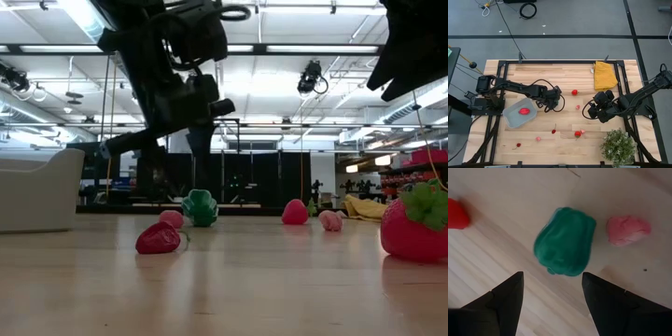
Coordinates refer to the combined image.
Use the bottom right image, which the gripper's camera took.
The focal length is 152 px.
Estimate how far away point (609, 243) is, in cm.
12.8
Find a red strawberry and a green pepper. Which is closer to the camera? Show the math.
Red strawberry: pixel (450, 213), depth ≈ 18.0 cm
Green pepper: pixel (566, 240), depth ≈ 10.5 cm
Compare the depths: 10.5 < 18.0
Answer: green pepper
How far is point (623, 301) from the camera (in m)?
0.065
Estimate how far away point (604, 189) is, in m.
0.115
